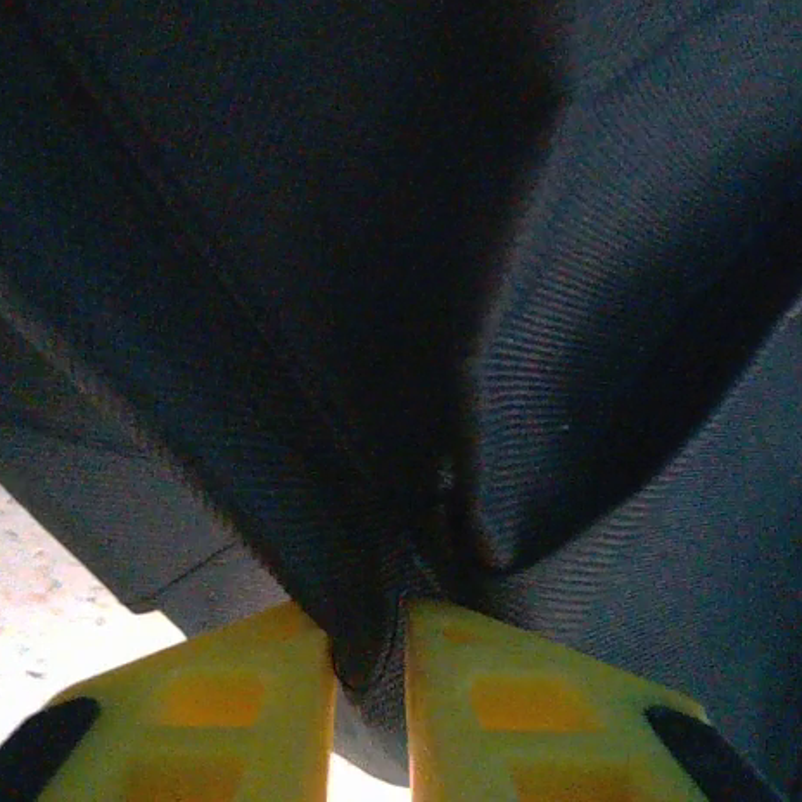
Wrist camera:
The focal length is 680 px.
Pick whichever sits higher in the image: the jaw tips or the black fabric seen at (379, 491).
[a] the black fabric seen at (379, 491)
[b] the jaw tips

a

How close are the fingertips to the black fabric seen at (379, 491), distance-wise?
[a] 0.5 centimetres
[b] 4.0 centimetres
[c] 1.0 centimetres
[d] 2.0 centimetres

d

